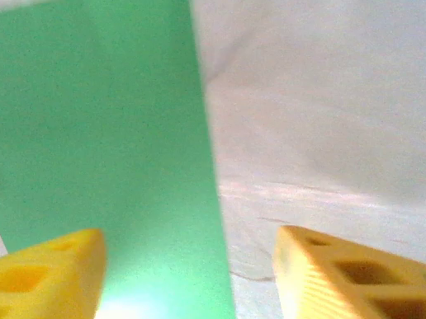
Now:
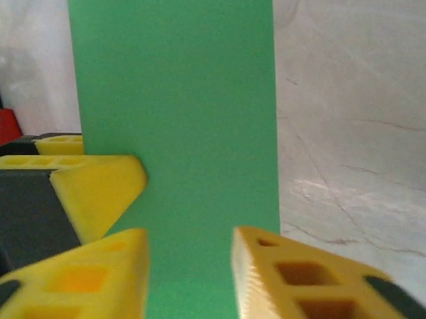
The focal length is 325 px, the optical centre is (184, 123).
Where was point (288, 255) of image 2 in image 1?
on the gripper
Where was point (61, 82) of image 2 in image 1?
out of view
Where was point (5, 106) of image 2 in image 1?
out of view
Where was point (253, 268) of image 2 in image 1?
on the gripper
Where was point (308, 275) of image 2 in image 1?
on the gripper
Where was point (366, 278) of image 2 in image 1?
on the gripper
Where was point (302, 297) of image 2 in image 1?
on the gripper
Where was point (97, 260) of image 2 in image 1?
on the gripper
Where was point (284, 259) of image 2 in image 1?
on the gripper
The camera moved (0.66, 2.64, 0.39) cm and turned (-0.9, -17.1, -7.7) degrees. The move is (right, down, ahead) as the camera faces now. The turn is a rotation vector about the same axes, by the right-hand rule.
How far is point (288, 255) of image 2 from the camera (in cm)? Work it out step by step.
Same point in image 1: it moves with the camera, so can't triangulate
Depth: about 7.2 cm
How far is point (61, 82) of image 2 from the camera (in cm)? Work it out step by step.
Same point in image 1: out of view, so can't triangulate
Depth: about 26.9 cm
